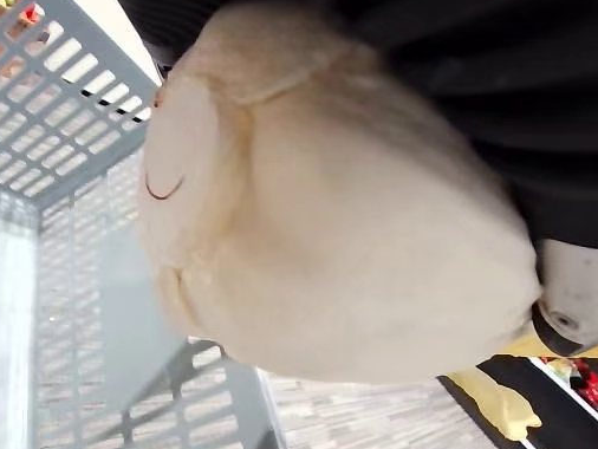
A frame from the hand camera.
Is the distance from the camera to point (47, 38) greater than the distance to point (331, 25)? yes
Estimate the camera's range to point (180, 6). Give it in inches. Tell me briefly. Roughly 3.1 inches.
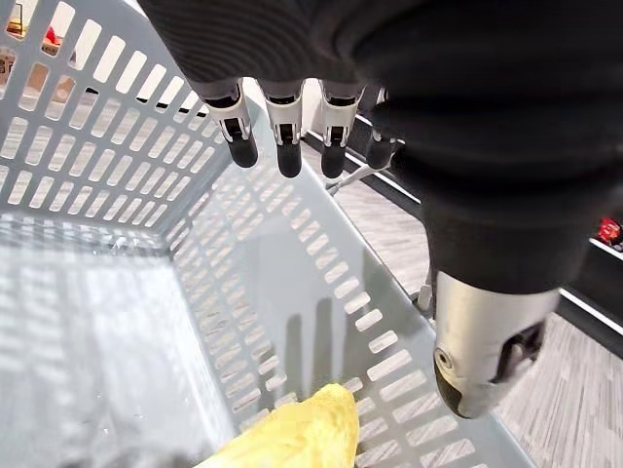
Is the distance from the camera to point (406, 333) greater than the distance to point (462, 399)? yes
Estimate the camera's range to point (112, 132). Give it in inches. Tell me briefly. Roughly 9.0 inches.
